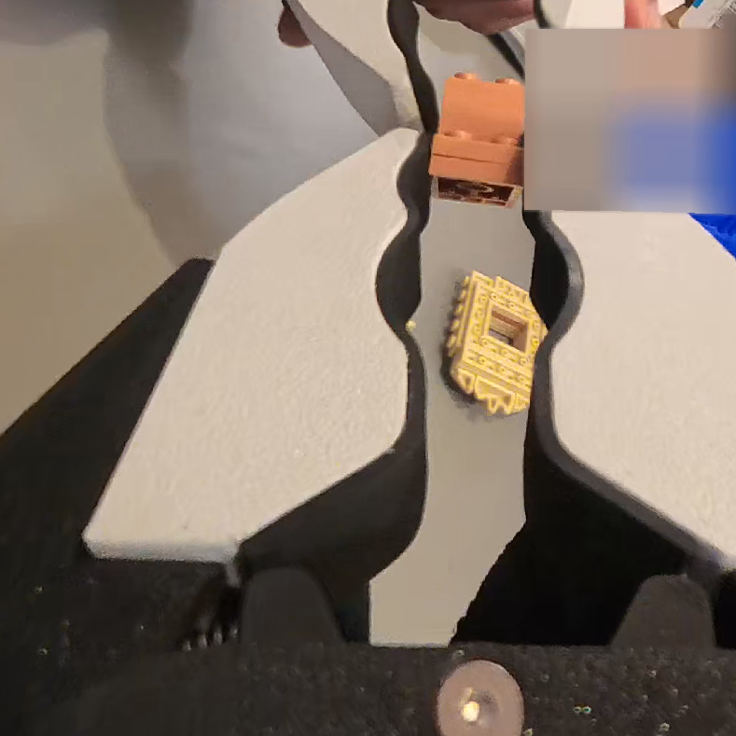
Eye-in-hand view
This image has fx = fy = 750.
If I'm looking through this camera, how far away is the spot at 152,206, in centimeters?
26.9 centimetres

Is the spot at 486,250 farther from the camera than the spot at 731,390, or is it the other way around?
the spot at 486,250

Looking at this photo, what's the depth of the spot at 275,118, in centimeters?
31.0 centimetres

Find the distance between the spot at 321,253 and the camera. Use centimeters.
9.7 centimetres

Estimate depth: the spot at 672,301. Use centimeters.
8.6 centimetres

